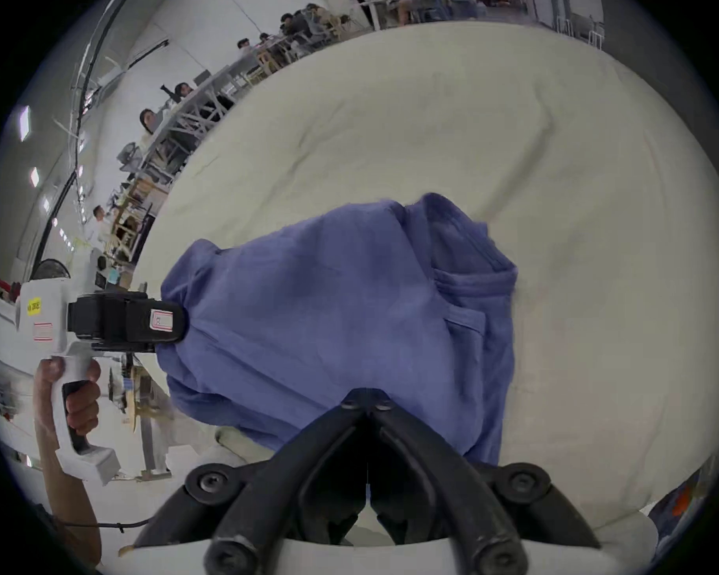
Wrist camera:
How far away does the point at [509, 253] sit from the point where this was shot?
Answer: approximately 13.3 cm
How far away does the point at [524, 208] sit from the point where this was shot?
Answer: approximately 13.6 cm
How far away does the point at [193, 204] sit from the point where this was shot?
Answer: approximately 41.2 cm
